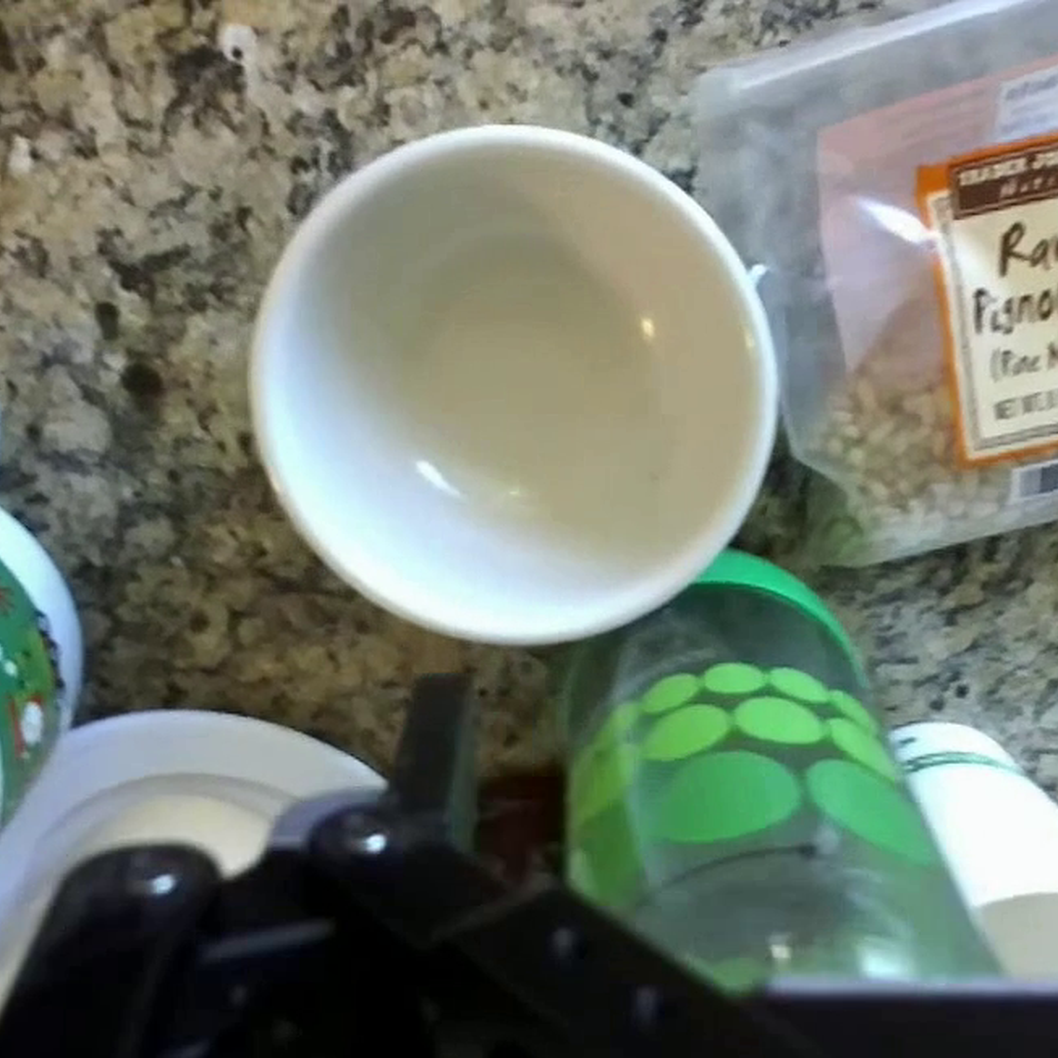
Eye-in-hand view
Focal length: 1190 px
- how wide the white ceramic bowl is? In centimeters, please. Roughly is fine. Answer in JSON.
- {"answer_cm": 13}
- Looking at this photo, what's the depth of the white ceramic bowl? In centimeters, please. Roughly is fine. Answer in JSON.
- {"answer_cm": 35}
